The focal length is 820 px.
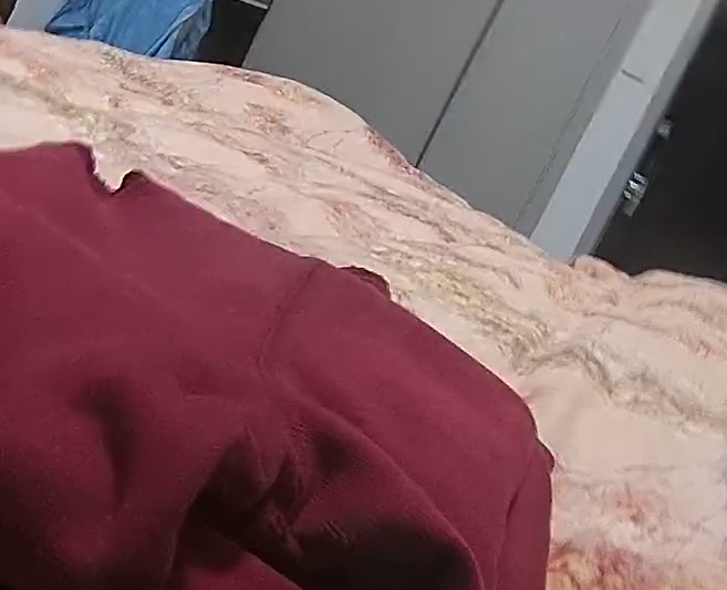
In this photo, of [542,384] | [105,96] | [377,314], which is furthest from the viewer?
[105,96]

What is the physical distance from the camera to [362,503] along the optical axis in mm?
150

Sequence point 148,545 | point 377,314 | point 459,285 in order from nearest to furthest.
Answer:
1. point 148,545
2. point 377,314
3. point 459,285

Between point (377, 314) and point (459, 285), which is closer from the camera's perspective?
point (377, 314)

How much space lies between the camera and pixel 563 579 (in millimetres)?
245

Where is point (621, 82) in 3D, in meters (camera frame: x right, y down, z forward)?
(0.920, -0.811, 2.895)

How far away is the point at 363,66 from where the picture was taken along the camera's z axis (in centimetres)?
312.3

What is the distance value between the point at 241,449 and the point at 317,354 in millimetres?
87

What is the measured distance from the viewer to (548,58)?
2948mm

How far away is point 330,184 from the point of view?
112.0 cm

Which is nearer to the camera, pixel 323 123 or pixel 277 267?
pixel 277 267

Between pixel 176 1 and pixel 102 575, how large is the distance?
300.3 cm

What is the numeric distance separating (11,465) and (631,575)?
0.216 meters

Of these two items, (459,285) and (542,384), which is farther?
(459,285)

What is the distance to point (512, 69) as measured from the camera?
2981 millimetres

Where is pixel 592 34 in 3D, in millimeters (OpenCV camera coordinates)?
(814, -992, 2901)

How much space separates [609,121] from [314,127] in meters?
1.575

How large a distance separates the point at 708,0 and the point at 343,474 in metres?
3.137

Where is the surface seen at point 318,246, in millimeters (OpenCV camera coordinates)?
(-34, -36, 611)

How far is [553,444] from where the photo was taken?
0.374 m

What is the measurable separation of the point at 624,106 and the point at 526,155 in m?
0.410

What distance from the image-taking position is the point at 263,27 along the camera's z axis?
3242 millimetres

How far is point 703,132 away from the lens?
4071mm
